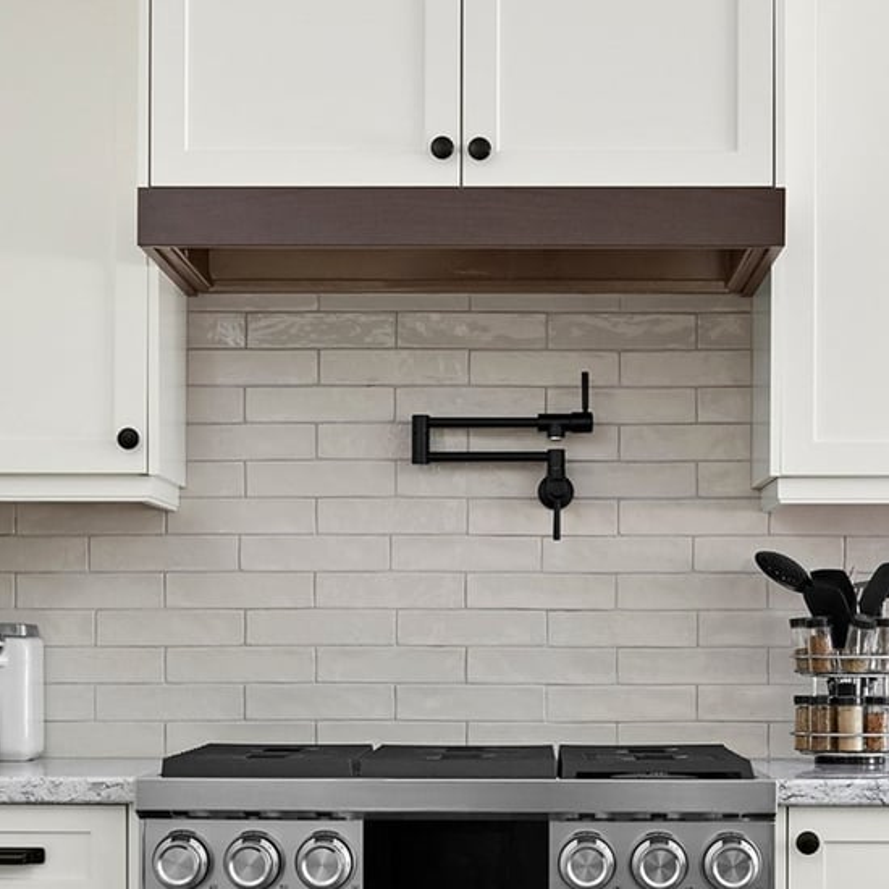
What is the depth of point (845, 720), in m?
3.23
